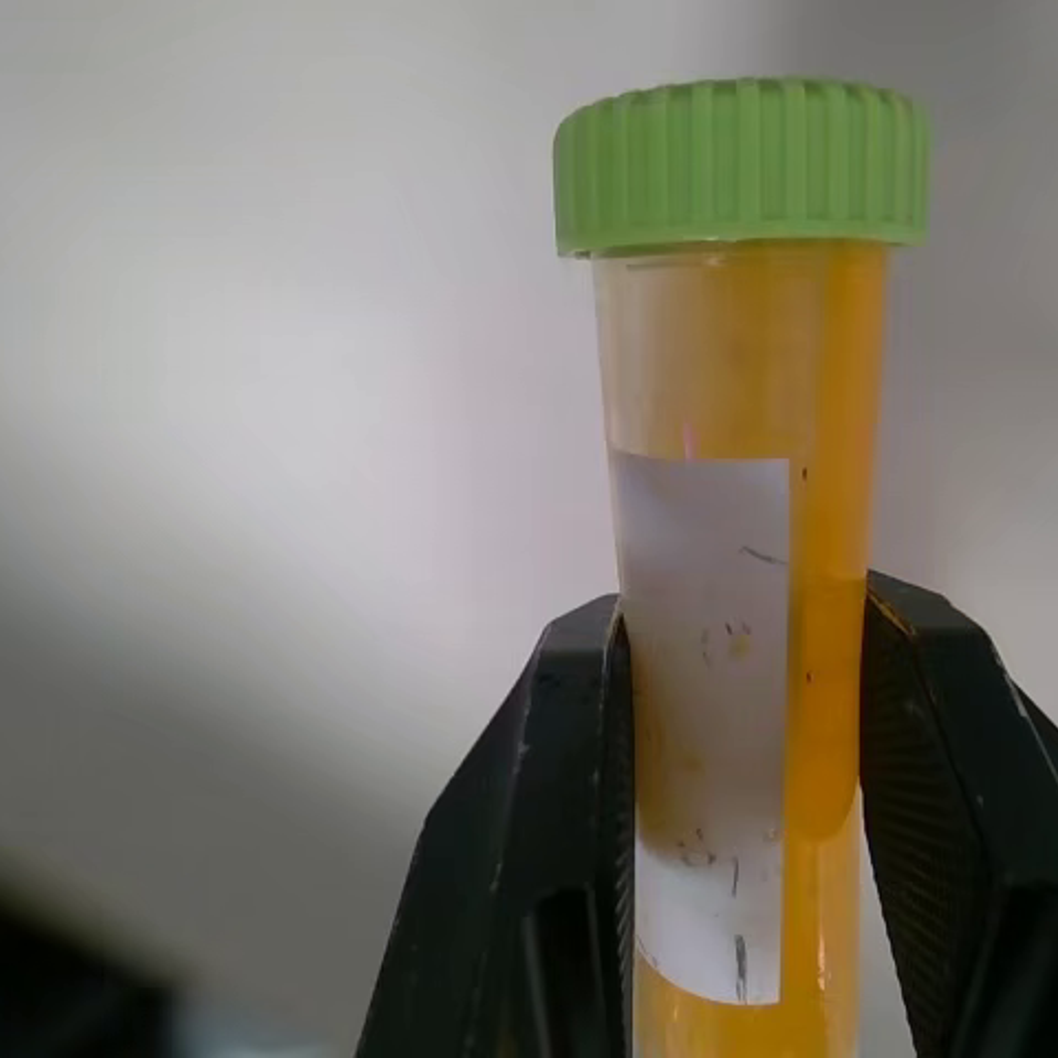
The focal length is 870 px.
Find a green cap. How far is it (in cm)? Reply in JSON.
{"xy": [761, 155], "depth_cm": 6.3}
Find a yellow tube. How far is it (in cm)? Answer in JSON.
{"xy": [741, 347], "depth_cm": 6.9}
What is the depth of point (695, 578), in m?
0.08
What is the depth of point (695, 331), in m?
0.07
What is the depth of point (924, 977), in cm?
7.0
